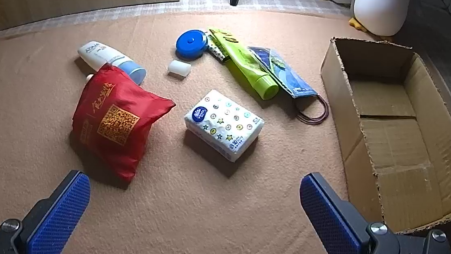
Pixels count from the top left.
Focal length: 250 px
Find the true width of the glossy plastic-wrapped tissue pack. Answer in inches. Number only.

3.0

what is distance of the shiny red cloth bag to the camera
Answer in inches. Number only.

9.9

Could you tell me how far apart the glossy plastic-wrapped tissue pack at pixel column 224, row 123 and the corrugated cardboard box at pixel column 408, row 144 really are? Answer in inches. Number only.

10.3

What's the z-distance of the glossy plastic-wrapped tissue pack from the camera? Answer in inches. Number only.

10.4

